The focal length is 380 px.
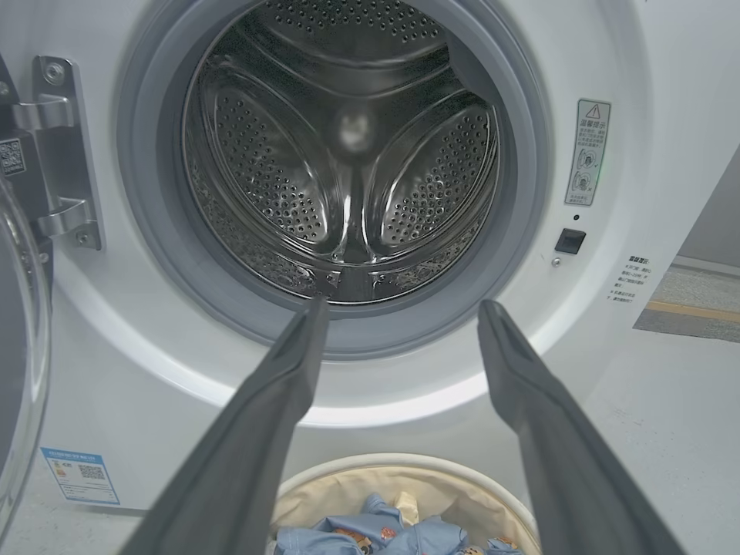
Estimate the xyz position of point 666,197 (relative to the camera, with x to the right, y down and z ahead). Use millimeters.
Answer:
(236, -64, 274)

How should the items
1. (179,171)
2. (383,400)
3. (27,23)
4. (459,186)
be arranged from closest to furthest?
(27,23) → (179,171) → (383,400) → (459,186)

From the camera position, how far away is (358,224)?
721 mm

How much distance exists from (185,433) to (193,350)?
0.341 ft

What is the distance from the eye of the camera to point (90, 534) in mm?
511

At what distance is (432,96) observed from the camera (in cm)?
55.0

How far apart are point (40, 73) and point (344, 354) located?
0.311 metres

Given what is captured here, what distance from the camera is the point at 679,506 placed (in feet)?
1.973

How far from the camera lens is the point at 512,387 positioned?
0.253 feet

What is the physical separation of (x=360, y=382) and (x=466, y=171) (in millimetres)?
398

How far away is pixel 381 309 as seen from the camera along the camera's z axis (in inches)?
16.52

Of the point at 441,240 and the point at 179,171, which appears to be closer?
the point at 179,171

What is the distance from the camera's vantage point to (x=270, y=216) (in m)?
0.708

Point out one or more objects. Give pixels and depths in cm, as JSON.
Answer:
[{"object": "shiny steel drum", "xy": [347, 155], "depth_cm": 65.1}]

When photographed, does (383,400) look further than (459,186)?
No

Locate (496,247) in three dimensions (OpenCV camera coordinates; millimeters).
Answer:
(111, -25, 322)

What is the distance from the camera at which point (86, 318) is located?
344 millimetres

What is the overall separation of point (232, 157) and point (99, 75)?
38.9cm
